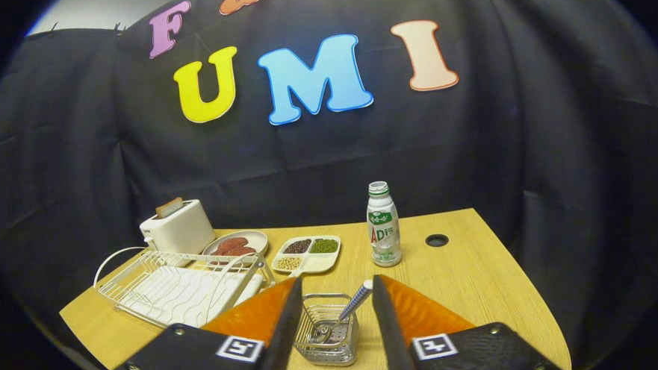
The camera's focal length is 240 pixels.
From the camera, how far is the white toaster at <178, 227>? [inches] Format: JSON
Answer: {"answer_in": 23.4}
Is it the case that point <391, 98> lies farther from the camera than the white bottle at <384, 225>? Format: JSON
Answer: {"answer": true}
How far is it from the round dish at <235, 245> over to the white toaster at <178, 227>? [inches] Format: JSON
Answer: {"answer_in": 7.3}
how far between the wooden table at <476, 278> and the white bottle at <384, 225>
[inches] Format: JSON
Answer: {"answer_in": 8.8}
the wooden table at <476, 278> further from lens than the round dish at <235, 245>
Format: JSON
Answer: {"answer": false}
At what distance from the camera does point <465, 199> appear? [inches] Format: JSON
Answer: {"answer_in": 29.4}
